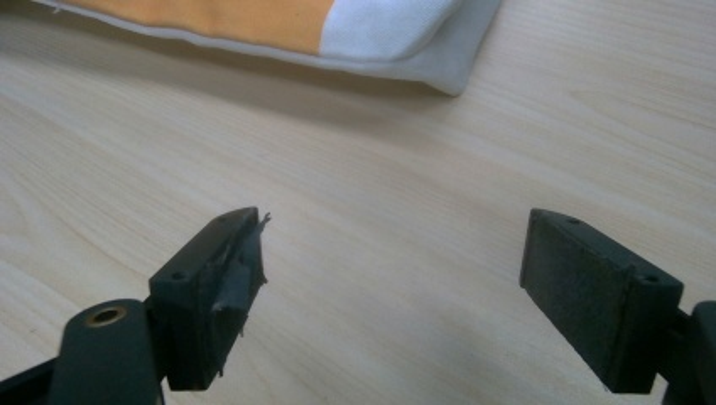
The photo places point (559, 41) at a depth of 0.21m.
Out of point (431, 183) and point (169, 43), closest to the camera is point (431, 183).
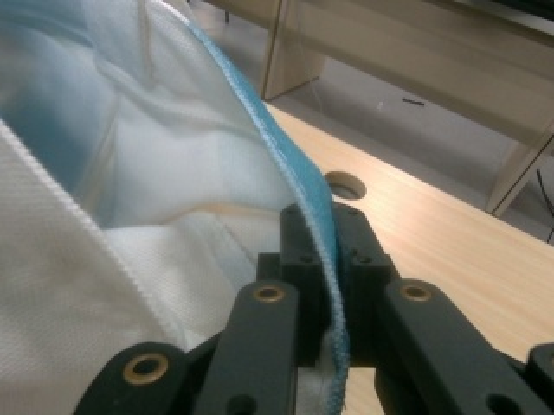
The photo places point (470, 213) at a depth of 0.42m.
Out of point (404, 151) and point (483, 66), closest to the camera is point (483, 66).
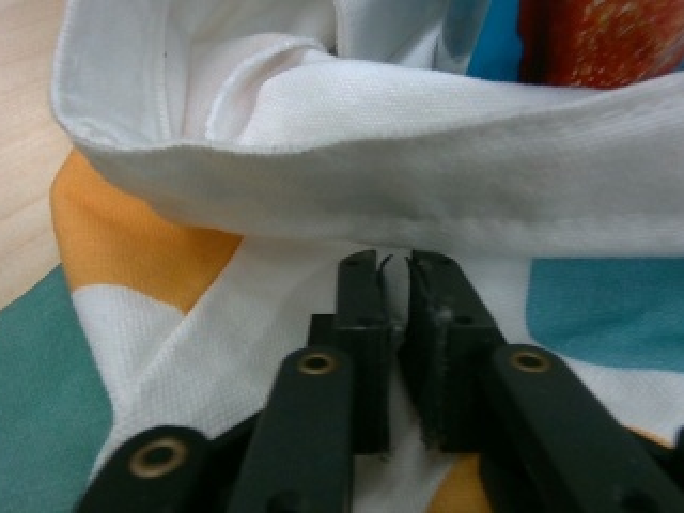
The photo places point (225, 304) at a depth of 0.10m.
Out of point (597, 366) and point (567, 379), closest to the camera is point (567, 379).
